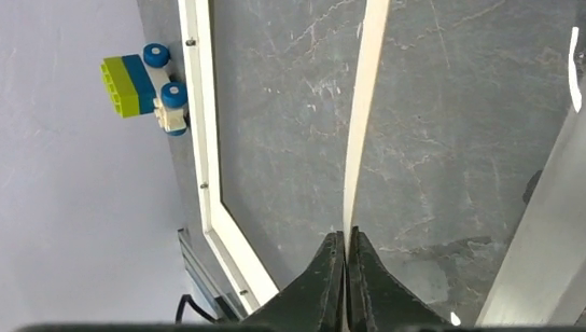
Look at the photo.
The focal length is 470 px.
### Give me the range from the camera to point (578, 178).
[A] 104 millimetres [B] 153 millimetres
[A]

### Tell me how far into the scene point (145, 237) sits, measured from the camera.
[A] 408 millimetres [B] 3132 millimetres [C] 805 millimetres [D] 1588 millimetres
[C]

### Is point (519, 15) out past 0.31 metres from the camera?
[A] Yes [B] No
[B]

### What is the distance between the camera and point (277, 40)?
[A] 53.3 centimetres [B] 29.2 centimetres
[B]

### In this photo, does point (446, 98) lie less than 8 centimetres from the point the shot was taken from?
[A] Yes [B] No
[B]

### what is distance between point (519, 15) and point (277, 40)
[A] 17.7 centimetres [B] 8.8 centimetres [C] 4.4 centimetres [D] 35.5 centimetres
[A]

